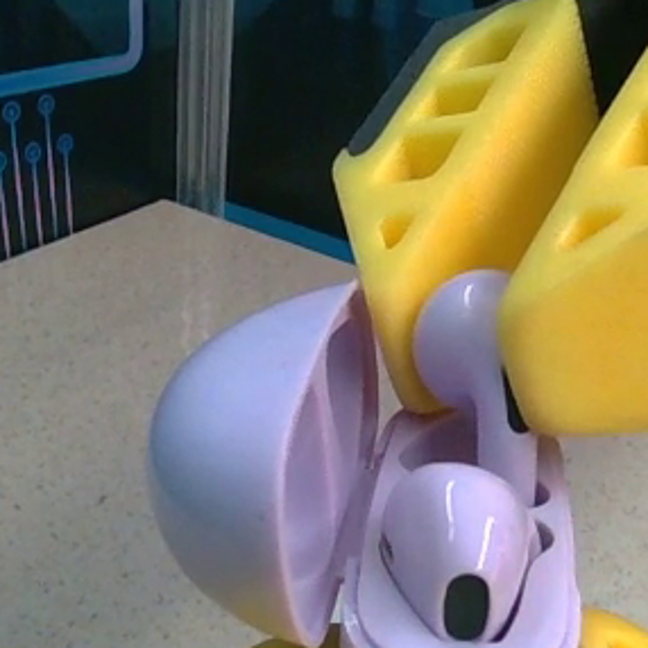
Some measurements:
**Question:** So between the lid and the seated purple earbud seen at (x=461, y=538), which one is the smaller item in reality?
**Answer:** seated purple earbud

**Question:** How must the lid seen at (x=263, y=429) translate in the camera frame (left/right, up/down, forward/back) to arrive where the seated purple earbud seen at (x=461, y=538) is? Answer in centimetres. Count left and up and forward as positive.
**Answer:** -1.5, -0.9, +0.2

